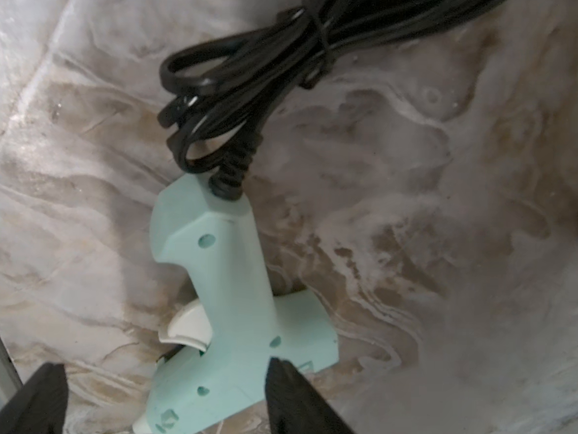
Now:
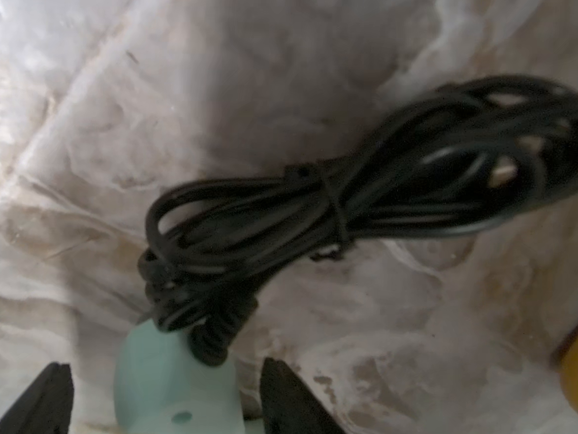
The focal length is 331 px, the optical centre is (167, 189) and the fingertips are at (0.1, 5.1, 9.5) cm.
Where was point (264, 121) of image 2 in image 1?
out of view
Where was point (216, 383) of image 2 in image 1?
[234, 212]
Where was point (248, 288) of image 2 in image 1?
[251, 120]
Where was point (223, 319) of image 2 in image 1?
[235, 154]
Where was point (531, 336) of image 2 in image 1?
[553, 193]
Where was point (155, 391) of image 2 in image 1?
[182, 222]
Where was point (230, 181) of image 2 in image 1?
[229, 37]
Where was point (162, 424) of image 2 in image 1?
[190, 248]
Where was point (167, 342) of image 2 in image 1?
[189, 187]
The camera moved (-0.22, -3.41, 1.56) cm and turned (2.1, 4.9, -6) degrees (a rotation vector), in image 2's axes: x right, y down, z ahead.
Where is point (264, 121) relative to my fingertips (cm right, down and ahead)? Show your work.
Same point in image 1: out of view, so can't triangulate
Depth: about 8.1 cm
Right of the camera: about 2.4 cm
Down from the camera: about -1.5 cm
From the fingertips = (right, down, depth) - fingertips = (2.4, -1.5, 8.1) - (0.1, 5.1, 9.5) = (2.3, -6.6, -1.4) cm
Between the fingers? no
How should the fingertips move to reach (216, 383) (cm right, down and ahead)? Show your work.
Same point in image 1: (234, 212)
Lens distortion: small
Corrected for the turn = (234, 212) rotated by (-2.1, -4.9, 6) degrees = (202, 229)
Disparity in y = 229 - 383 = -154 px
Pixels from centre = 229 - 189 = 40 px
Depth = (focal length * move down - pixels from centre * move ahead) / disparity = (331 * (-3.41) - 40 * 1.56) / (-154) = (-1128.71 - 62.4) / (-154) = -1191.11 / (-154) = 7.7 cm
Right of the camera: about 1.1 cm
Down from the camera: about 4.2 cm
From the fingertips = (right, down, depth) - fingertips = (1.1, 4.2, 7.7) - (0.1, 5.1, 9.5) = (1.0, -0.9, -1.8) cm
Between the fingers? maybe
